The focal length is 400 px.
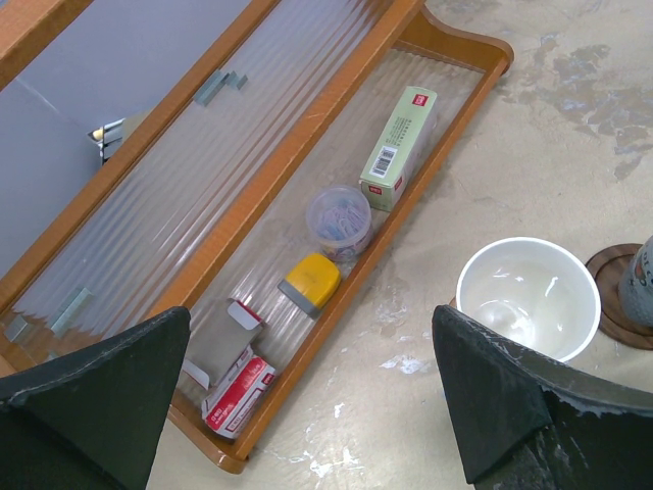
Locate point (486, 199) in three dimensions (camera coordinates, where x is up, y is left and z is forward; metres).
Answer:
(0.048, -0.153, 0.392)

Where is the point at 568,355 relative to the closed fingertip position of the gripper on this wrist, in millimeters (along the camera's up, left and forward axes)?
(-36, -144, 76)

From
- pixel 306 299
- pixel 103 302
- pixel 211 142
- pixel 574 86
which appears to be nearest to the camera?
pixel 103 302

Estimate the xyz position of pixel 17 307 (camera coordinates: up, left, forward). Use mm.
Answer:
(-42, 221, 277)

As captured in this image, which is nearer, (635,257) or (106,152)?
(635,257)

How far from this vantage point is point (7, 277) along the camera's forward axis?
0.931 ft

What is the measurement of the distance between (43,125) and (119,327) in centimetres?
42.3

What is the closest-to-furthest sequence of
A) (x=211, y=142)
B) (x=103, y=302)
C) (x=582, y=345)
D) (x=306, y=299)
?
(x=582, y=345), (x=103, y=302), (x=211, y=142), (x=306, y=299)

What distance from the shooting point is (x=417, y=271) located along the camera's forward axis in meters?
0.38

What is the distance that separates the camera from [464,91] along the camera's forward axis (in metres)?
0.45

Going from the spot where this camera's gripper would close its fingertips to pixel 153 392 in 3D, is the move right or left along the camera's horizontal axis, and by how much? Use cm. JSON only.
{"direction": "left", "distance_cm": 4.5}

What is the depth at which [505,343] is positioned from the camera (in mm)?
104

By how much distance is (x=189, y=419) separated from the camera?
1.104 feet

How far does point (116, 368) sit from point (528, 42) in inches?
20.90

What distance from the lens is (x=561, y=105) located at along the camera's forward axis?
414 millimetres

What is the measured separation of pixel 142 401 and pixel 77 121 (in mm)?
617

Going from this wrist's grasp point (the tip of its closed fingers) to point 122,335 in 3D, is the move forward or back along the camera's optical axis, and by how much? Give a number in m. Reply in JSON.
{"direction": "back", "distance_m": 0.039}

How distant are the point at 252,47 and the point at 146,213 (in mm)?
164

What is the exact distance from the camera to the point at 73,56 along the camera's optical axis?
497 mm

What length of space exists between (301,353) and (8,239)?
34.4cm

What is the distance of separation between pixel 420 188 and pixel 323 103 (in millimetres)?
147

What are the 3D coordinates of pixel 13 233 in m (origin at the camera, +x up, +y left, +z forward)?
(0.017, 0.348, 0.430)

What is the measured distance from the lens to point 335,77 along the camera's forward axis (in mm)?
287

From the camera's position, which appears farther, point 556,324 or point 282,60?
point 282,60

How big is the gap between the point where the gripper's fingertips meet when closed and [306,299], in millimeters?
222

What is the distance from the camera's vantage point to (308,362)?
0.35 meters

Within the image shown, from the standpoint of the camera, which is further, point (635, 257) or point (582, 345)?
point (635, 257)
